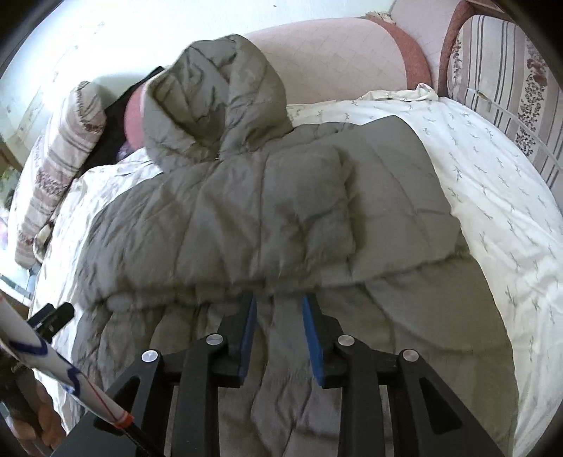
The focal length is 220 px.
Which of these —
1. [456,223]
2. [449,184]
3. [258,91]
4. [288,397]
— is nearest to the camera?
[288,397]

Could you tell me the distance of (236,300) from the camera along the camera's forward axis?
0.584 feet

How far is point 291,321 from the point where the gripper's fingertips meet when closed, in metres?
0.04

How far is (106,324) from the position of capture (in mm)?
188

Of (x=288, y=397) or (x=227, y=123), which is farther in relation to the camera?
(x=227, y=123)

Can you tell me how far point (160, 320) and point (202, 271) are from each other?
81 millimetres

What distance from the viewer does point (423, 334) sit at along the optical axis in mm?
118

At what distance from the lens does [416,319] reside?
0.13m

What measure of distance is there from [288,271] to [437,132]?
0.36 meters

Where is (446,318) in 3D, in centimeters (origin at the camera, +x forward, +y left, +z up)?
(11.5, -12.4, -5.6)

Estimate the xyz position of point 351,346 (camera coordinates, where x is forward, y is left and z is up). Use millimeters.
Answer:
(68, -27, -37)

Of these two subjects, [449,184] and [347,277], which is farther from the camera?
[449,184]

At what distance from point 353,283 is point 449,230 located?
0.333 ft

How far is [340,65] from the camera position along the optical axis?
32.8 centimetres

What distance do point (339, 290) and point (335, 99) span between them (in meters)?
0.42

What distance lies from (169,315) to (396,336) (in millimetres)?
201

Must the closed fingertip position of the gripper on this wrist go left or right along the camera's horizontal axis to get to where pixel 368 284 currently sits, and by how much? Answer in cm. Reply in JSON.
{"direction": "right", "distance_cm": 6.9}

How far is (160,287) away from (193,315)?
1.59 inches

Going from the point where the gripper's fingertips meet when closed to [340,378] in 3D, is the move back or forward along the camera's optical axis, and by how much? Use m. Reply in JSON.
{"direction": "back", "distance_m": 0.071}

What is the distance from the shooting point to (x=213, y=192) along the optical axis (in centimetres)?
20.1

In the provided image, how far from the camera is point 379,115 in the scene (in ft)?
1.04

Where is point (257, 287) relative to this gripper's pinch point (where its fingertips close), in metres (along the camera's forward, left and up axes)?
(0.042, 0.017, 0.000)

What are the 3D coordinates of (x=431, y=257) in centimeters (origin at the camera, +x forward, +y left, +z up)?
(14.2, -12.4, -1.2)

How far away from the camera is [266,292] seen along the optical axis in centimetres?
17.1

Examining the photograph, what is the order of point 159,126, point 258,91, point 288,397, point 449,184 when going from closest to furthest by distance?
point 288,397 < point 449,184 < point 258,91 < point 159,126

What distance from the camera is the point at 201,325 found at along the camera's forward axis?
0.18 meters

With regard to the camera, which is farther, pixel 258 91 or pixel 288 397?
pixel 258 91
